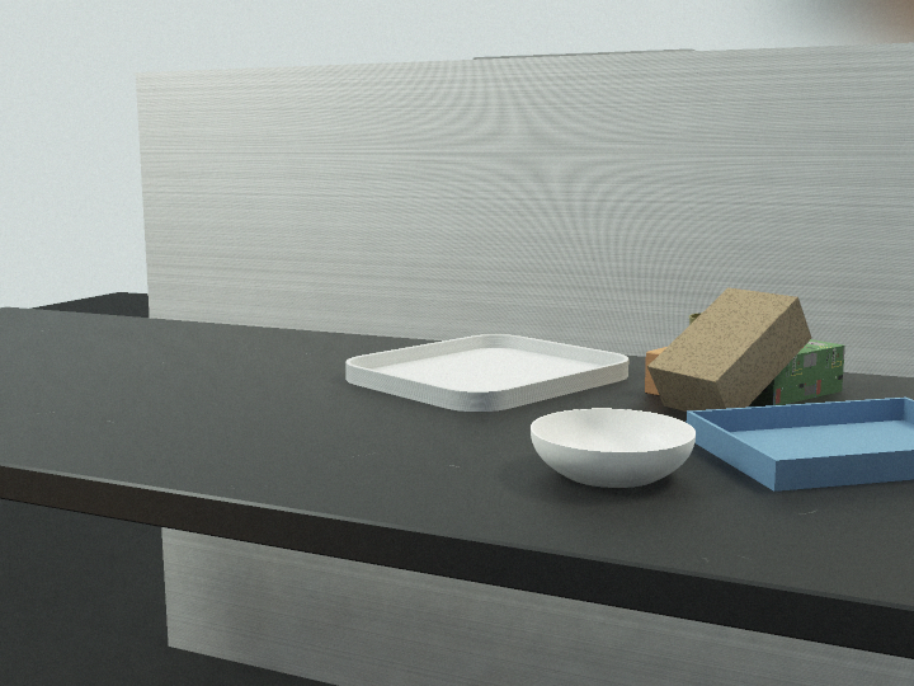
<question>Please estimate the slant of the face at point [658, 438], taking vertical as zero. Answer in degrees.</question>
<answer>35</answer>
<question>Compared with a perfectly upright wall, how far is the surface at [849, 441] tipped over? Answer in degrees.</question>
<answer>90</answer>
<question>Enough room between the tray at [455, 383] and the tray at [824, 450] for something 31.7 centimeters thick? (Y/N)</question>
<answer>N.</answer>
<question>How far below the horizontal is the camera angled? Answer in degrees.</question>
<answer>11</answer>
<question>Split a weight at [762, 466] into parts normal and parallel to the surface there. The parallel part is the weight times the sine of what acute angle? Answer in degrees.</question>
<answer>90</answer>
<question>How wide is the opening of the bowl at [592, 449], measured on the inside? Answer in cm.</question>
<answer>11.9</answer>
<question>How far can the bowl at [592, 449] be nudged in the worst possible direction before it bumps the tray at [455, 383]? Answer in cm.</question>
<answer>14.1</answer>
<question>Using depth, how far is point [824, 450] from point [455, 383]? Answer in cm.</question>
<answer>37.9</answer>
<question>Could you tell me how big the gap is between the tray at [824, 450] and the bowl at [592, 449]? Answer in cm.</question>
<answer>3.6</answer>
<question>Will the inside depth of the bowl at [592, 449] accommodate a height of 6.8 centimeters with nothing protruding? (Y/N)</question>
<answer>N.</answer>
